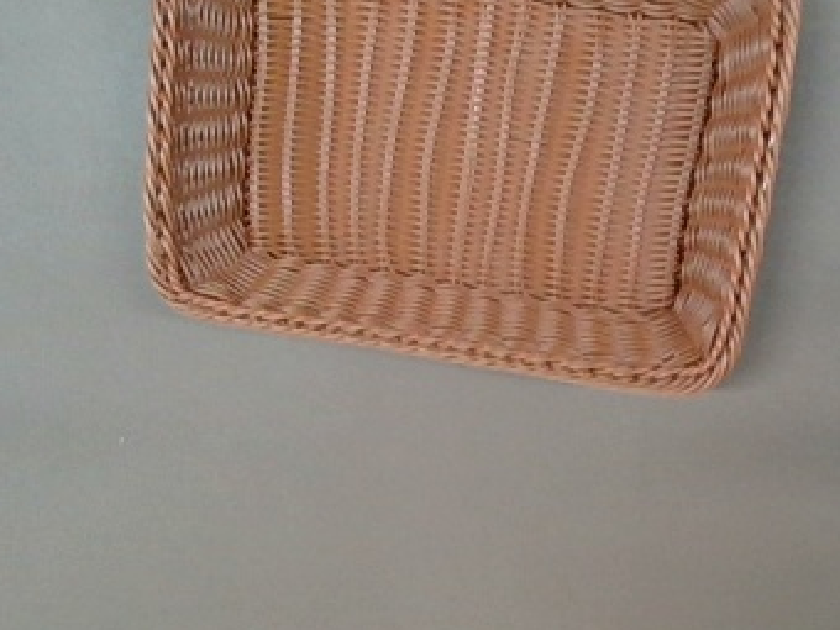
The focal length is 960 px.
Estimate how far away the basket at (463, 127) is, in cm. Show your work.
Actual size ≈ 34.4 cm
Edge pixels: (154, 80), (772, 177)
Apparent size = √((772 − 154)² + (177 − 80)²) = 626 px
Depth = focal length × actual size / apparent size = 960 × 34.4 / 626 = 52.8 cm
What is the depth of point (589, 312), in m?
0.60
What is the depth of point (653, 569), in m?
0.64
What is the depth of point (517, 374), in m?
0.61
